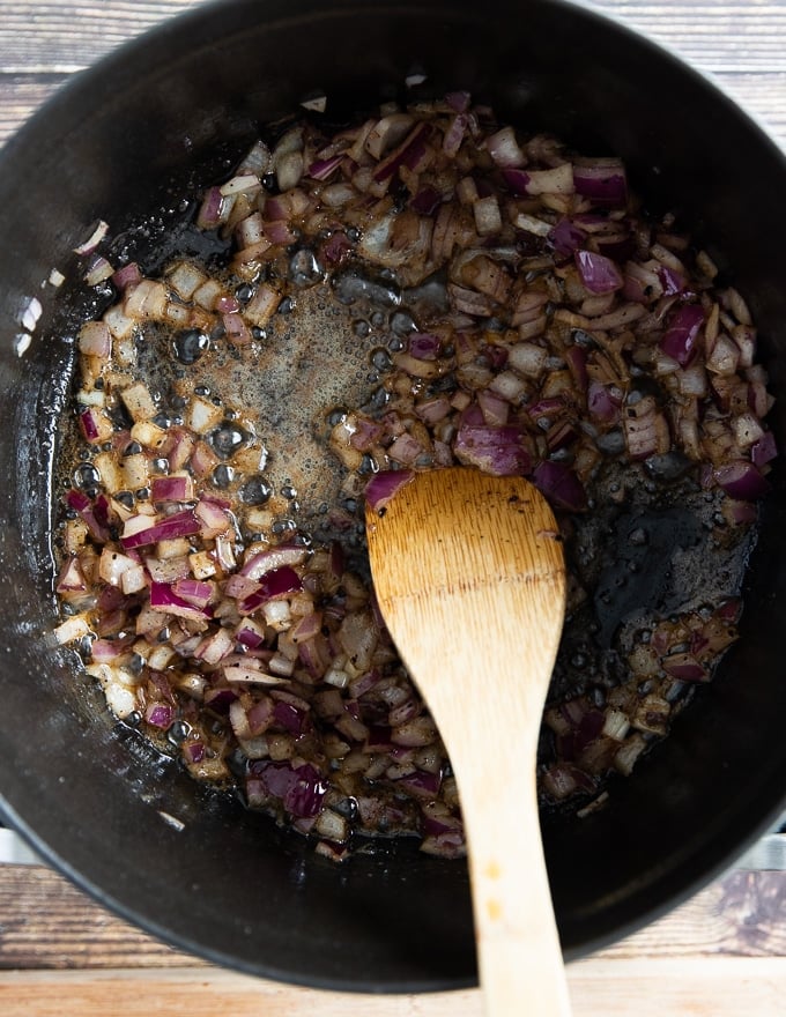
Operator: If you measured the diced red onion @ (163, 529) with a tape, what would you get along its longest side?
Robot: Roughly 25 mm
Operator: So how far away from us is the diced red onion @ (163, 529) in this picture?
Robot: Roughly 447 mm
